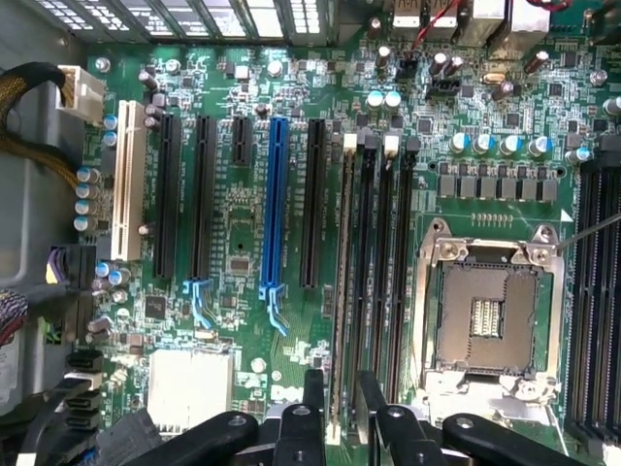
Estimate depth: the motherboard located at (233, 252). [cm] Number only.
21.5
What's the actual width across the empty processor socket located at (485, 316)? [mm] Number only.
49
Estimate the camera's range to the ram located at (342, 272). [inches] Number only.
8.2
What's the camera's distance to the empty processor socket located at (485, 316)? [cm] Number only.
20.3
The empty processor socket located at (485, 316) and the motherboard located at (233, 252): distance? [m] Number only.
0.142
